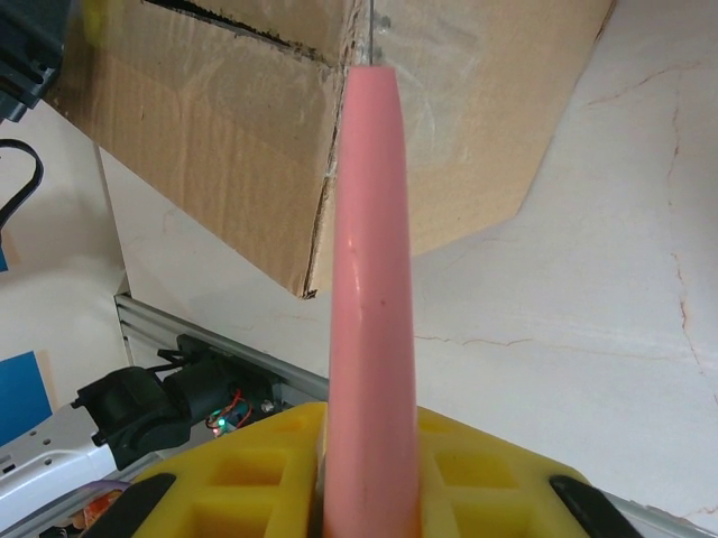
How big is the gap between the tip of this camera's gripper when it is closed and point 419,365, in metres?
0.241

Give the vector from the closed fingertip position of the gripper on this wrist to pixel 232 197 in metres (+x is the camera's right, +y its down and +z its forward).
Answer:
(-0.041, -0.057, 0.048)

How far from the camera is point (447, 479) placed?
2.83 inches

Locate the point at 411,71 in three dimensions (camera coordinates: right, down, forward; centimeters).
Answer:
(1.5, -5.5, 12.2)

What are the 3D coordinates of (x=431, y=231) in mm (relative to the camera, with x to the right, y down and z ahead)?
(31, -16, 183)

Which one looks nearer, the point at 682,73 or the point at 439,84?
the point at 439,84

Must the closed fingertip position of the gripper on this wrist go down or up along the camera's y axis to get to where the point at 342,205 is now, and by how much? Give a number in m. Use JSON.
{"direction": "up", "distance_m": 0.043}

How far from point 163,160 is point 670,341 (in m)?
0.245

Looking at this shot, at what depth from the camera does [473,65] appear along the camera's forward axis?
143 millimetres

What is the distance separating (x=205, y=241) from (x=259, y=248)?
0.373 m

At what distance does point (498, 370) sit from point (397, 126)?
245mm

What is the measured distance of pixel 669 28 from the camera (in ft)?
0.611

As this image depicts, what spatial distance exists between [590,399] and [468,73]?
199 mm

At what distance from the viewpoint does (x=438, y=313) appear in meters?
0.303

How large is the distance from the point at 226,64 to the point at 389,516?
125 mm

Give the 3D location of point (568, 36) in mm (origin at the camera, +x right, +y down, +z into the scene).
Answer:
(89, -98, 183)

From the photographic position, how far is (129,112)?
17.4cm

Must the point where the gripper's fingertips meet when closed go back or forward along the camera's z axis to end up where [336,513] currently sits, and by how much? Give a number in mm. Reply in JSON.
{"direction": "back", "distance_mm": 39}

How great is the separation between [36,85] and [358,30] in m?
0.162

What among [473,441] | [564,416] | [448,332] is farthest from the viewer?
[448,332]

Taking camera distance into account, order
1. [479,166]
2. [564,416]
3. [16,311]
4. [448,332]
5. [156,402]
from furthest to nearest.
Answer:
[16,311] → [156,402] → [448,332] → [564,416] → [479,166]

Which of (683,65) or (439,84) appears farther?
(683,65)

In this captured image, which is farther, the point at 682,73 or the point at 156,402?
the point at 156,402

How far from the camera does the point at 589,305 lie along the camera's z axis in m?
0.236

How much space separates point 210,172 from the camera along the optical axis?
14.7 cm

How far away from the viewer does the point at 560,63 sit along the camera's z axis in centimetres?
18.9

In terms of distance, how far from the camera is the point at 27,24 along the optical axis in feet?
0.565
